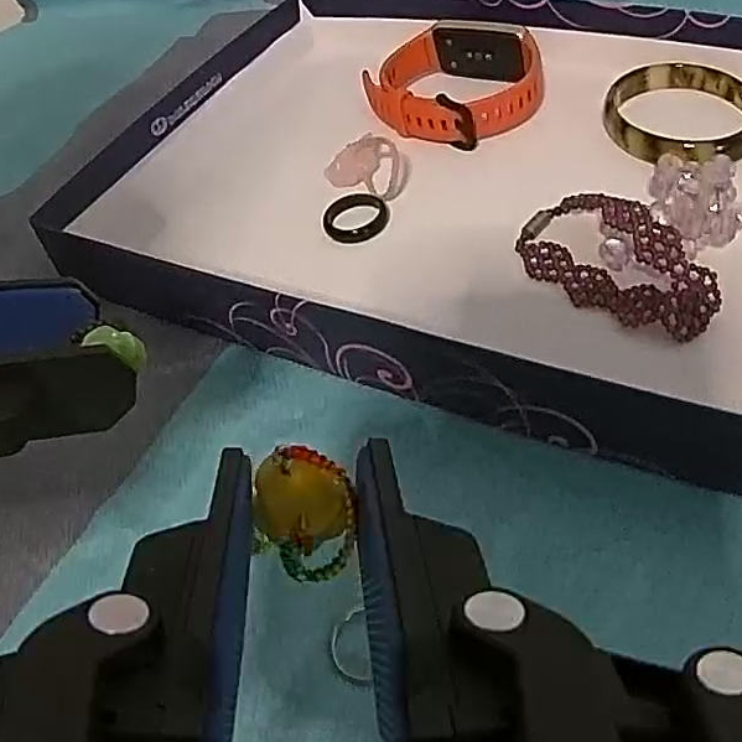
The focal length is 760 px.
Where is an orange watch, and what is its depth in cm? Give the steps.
Position in the image: (449, 50)
Edge pixels: (364, 87), (543, 87)
Apparent size = 543 − 364 = 179 px
True size ≈ 7.0 cm
Distance from the camera = focal length × true size / apparent size = 760 × 7.0 / 179 = 29.7 cm
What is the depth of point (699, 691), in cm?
6.2
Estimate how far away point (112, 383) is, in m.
0.144
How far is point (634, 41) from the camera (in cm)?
27.6
